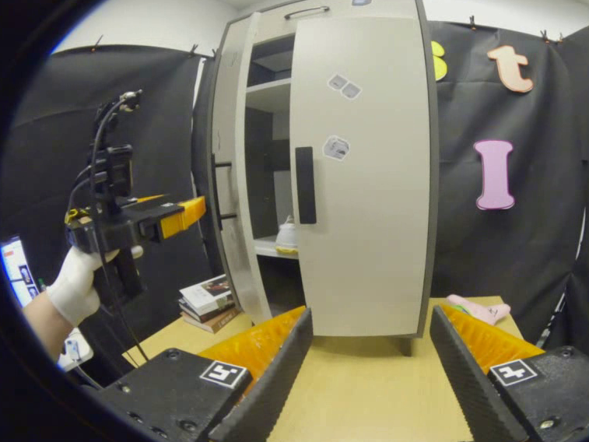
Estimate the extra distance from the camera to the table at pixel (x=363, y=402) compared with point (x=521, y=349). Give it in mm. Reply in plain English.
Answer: 342 millimeters farther.
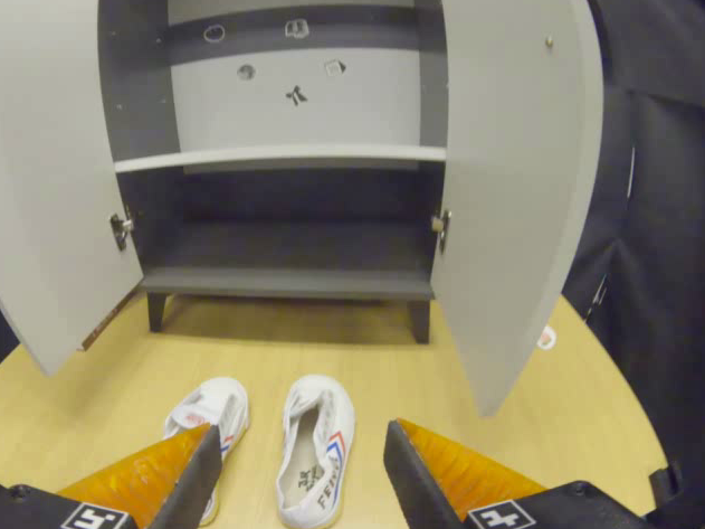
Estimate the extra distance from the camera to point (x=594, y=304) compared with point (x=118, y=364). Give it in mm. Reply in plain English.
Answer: 675 millimeters farther.
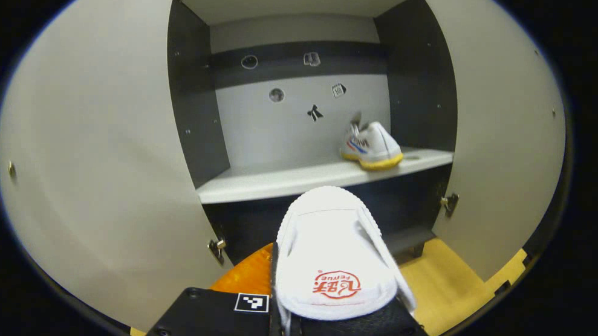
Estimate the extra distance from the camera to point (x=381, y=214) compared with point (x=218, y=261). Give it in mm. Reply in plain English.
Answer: 164 millimeters farther.
